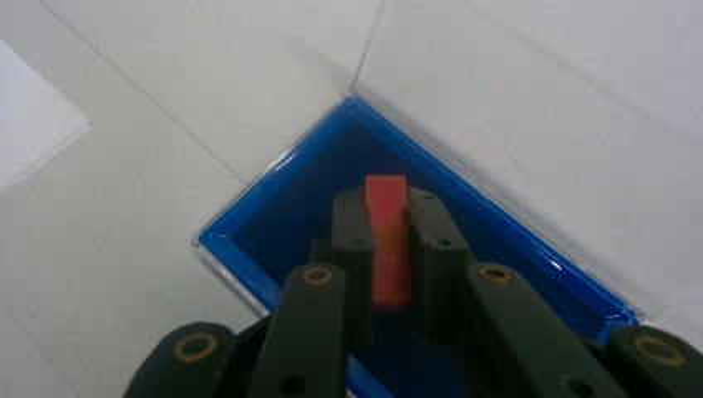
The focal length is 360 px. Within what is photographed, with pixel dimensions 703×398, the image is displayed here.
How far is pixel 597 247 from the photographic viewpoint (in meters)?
0.148

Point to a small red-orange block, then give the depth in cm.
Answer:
(387, 241), 9.3 cm

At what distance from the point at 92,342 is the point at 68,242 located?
0.040 metres

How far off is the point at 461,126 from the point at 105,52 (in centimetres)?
17.1

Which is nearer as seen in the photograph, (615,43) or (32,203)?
(32,203)

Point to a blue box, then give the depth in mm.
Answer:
(282, 199), 132 mm

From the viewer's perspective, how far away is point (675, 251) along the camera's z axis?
149mm

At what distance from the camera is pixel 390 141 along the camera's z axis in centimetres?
14.1

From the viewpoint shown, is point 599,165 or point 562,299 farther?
point 599,165

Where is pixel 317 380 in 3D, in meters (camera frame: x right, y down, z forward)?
(-0.004, 0.024, 0.047)

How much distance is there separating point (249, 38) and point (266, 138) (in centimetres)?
5.6

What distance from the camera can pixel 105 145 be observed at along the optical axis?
154 mm

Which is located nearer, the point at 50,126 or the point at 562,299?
the point at 562,299

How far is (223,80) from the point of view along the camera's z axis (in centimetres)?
16.7

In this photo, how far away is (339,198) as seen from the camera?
0.104 m

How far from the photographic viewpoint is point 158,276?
13.6 centimetres

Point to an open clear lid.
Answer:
(531, 106)

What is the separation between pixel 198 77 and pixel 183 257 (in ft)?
0.277

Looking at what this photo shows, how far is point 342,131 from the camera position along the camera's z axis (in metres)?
0.143

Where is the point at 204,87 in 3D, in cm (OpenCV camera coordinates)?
(-6.7, -5.1, 16.5)
